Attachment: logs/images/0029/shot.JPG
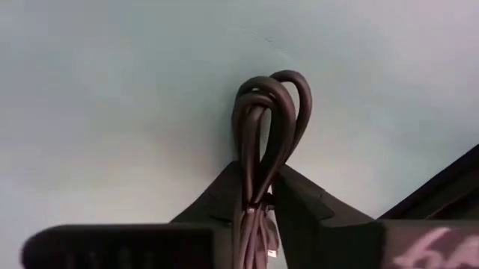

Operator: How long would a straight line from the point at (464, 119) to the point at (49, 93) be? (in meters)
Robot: 0.186
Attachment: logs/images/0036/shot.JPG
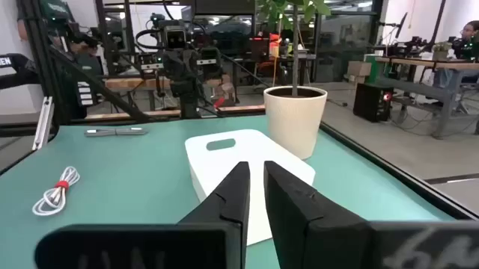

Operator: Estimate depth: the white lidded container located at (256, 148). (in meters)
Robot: 0.441
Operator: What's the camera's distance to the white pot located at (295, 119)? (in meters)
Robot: 0.468
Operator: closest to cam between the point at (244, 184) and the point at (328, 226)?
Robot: point at (328, 226)
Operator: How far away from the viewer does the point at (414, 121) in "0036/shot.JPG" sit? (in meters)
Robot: 3.080
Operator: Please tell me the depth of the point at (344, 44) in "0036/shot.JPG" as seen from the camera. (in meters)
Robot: 4.694
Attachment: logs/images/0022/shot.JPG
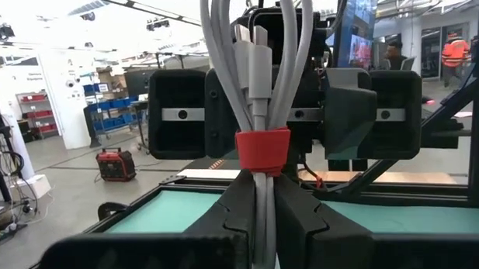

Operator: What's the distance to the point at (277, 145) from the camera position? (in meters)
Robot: 0.094
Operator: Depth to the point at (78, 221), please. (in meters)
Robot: 2.663
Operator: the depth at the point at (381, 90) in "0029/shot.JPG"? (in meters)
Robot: 0.104
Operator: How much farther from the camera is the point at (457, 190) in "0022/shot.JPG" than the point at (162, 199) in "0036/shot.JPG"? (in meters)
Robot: 0.125
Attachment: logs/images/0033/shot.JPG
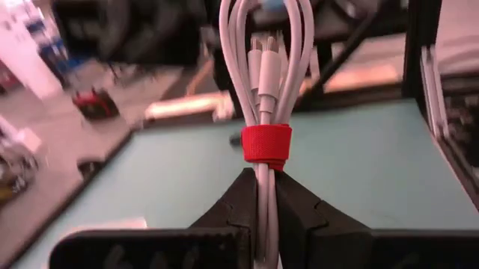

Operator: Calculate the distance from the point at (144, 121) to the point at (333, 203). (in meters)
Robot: 0.652
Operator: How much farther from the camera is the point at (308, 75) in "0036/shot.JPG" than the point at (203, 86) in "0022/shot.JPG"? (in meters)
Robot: 4.596
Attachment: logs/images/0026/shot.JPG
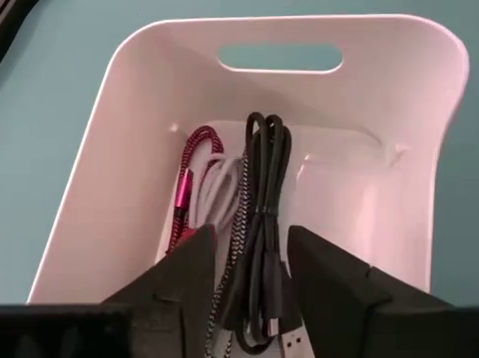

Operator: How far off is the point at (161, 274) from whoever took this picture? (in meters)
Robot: 0.068
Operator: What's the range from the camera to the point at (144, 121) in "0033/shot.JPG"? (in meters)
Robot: 0.813
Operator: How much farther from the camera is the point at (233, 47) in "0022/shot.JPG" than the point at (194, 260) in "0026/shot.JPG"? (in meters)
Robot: 0.023
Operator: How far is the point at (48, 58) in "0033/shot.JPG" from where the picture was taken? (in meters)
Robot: 4.964
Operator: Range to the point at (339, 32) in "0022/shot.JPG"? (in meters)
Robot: 0.739
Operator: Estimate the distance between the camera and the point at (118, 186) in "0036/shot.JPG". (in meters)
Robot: 0.420
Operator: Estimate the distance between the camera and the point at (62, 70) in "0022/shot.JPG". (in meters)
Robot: 5.295
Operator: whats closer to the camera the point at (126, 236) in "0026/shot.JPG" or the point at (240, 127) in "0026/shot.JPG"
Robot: point at (126, 236) in "0026/shot.JPG"
